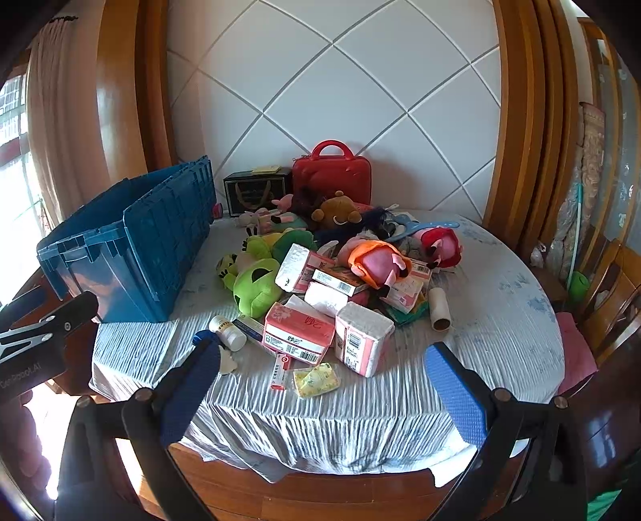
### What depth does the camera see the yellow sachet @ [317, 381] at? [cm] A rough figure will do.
40 cm

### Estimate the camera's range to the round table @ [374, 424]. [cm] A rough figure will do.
36 cm

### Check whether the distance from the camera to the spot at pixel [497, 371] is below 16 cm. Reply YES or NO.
NO

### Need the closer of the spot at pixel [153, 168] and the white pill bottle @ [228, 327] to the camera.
the white pill bottle @ [228, 327]

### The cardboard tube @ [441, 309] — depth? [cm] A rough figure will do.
49 cm

